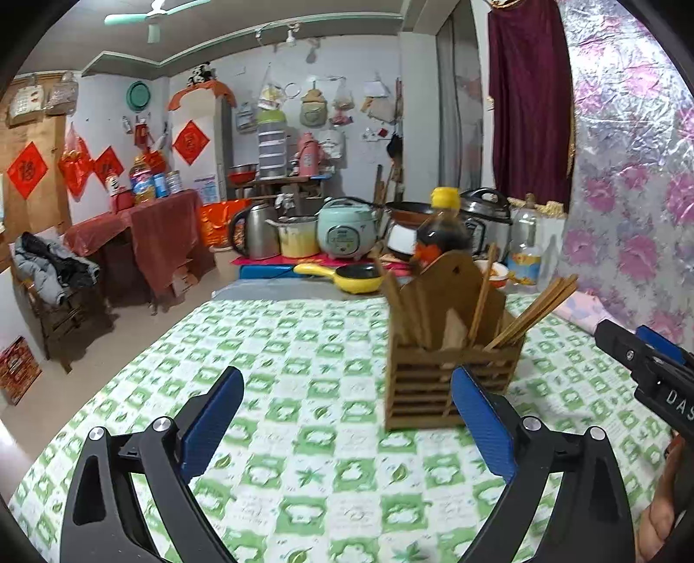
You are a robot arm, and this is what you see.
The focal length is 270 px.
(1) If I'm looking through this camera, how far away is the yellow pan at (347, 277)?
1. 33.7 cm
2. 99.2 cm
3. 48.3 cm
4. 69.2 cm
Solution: 4
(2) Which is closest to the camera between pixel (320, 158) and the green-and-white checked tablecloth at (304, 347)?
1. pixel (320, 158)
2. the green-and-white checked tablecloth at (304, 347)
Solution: 2
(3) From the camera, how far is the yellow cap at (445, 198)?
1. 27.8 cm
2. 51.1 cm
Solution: 1
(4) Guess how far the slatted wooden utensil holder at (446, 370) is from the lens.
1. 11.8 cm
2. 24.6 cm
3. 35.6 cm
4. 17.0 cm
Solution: 2
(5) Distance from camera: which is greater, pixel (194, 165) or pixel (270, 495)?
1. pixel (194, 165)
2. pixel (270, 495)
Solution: 1
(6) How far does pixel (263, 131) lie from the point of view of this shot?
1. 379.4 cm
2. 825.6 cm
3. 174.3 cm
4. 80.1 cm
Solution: 3
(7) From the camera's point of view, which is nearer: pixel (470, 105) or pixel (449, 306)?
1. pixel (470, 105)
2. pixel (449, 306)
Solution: 2
